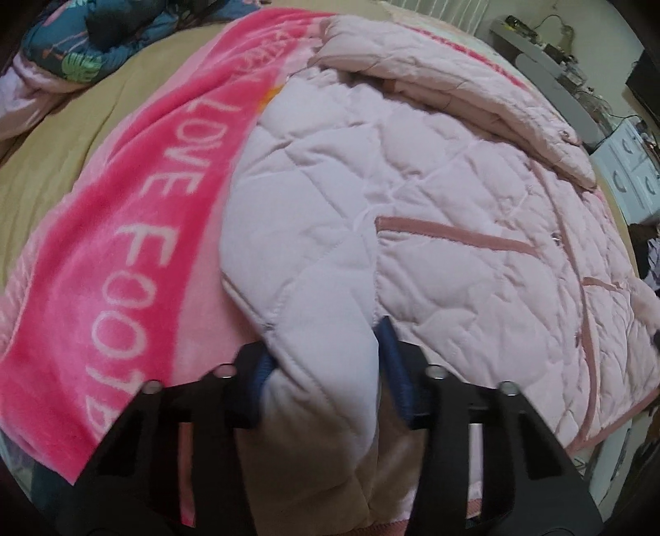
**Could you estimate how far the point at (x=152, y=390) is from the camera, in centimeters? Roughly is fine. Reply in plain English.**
The estimated depth of the point at (x=152, y=390) from the camera is 6 centimeters.

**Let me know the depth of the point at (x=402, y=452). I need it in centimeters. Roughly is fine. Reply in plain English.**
From where the picture was taken, the point at (x=402, y=452) is about 9 centimeters away.

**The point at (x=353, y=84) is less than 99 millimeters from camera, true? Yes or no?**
no

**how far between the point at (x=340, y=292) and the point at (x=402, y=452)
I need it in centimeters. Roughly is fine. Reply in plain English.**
Straight-line distance, the point at (x=340, y=292) to the point at (x=402, y=452): 8 centimeters.

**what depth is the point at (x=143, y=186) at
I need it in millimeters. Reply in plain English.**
The camera is separated from the point at (x=143, y=186) by 143 millimeters.

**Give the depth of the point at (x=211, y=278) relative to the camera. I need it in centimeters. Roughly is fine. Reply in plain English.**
The distance from the camera to the point at (x=211, y=278) is 13 centimeters.

